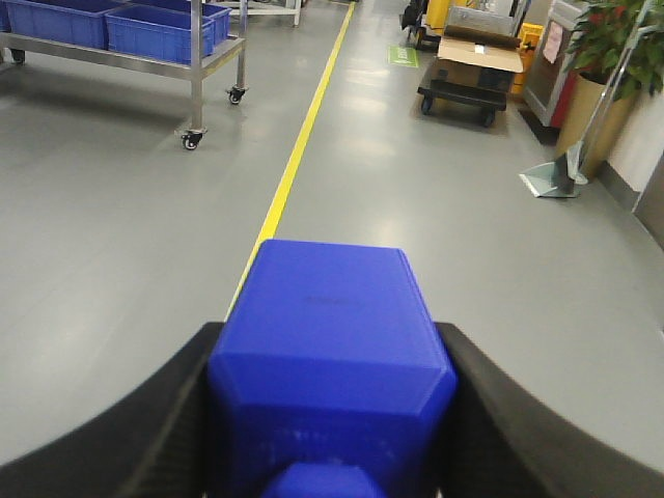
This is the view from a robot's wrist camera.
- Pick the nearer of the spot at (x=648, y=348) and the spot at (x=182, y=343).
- the spot at (x=182, y=343)
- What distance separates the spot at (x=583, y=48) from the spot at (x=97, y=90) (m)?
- 2.7 metres
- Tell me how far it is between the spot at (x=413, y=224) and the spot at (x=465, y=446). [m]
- 2.2 metres
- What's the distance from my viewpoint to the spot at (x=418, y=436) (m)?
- 0.1 metres
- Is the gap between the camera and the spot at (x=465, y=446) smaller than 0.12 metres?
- yes
